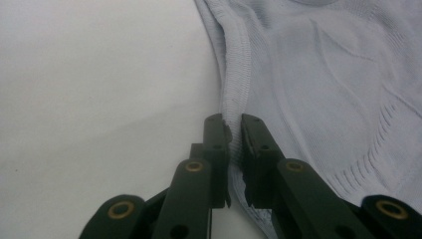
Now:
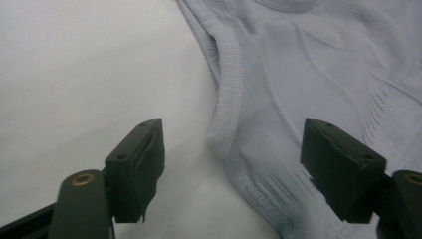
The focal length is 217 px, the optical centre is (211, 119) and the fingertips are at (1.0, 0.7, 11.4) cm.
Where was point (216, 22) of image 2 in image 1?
[227, 9]
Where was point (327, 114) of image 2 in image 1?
[339, 125]
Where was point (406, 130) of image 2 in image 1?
[409, 149]
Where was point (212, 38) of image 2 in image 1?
[221, 27]
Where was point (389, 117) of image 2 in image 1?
[394, 133]
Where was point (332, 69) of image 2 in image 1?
[347, 77]
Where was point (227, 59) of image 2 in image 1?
[235, 54]
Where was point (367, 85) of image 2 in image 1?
[379, 98]
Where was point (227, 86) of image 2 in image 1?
[233, 83]
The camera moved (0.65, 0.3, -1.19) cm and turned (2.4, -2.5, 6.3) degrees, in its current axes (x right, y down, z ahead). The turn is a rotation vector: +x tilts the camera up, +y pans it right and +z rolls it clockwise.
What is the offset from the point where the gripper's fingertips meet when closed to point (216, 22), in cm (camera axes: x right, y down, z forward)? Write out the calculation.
Same point in image 1: (227, 9)
Lens distortion: small
With the camera's turn undone = (227, 9) rotated by (-2.4, 2.5, -6.3) degrees = (225, 18)
Parallax in x = 225 - 216 = 9 px, too small to triangulate
Estimated depth: about 17.6 cm
Right of the camera = (x - centre x) * depth / focal length = (216 - 211) * 17.6 / 217 = 0.4 cm
Down from the camera = (y - centre y) * depth / focal length = (22 - 119) * 17.6 / 217 = -7.9 cm
Offset = (right, down, depth) - fingertips = (0.4, -7.9, 17.6) - (1.0, 0.7, 11.4) = (-0.6, -8.6, 6.2) cm
Would the fingertips close on that exact spot? no
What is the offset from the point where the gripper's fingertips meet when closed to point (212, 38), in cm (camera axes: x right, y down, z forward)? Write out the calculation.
Same point in image 1: (221, 27)
Lens distortion: small
With the camera's turn undone = (221, 27) rotated by (-2.4, 2.5, -6.3) degrees = (221, 36)
Parallax in x = 221 - 212 = 9 px, too small to triangulate
Estimated depth: about 17.5 cm
Right of the camera = (x - centre x) * depth / focal length = (212 - 211) * 17.5 / 217 = 0.1 cm
Down from the camera = (y - centre y) * depth / focal length = (38 - 119) * 17.5 / 217 = -6.5 cm
Offset = (right, down, depth) - fingertips = (0.1, -6.5, 17.5) - (1.0, 0.7, 11.4) = (-0.9, -7.2, 6.1) cm
Would the fingertips close on that exact spot? no
